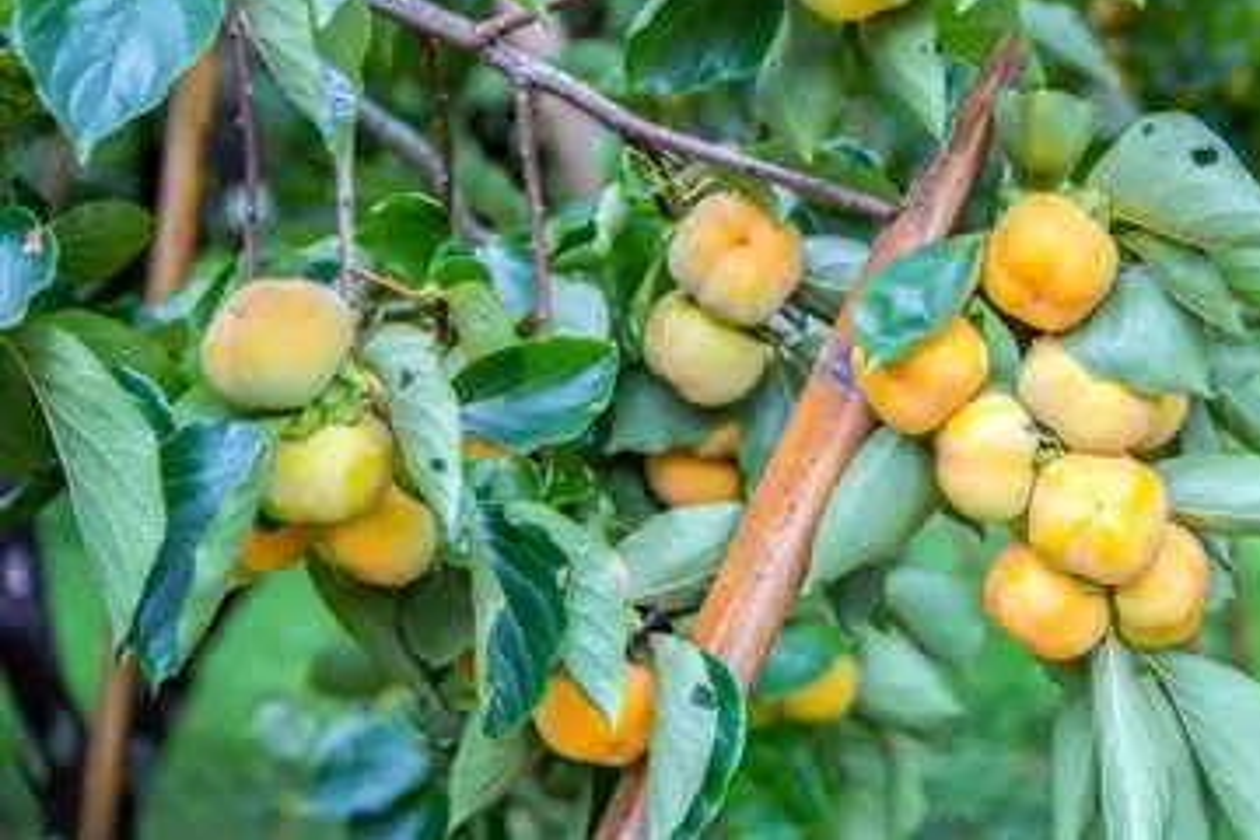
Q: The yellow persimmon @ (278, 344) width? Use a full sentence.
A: The physical width of the yellow persimmon @ (278, 344) comes out to 0.07 m.
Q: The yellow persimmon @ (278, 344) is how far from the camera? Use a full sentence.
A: The distance between the lens and the yellow persimmon @ (278, 344) is 1.49 m.
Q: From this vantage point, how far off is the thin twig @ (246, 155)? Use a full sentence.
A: From where the picture was taken, the thin twig @ (246, 155) is about 1.58 m away.
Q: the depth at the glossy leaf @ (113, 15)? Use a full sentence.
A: The range from the camera to the glossy leaf @ (113, 15) is 1.39 m.
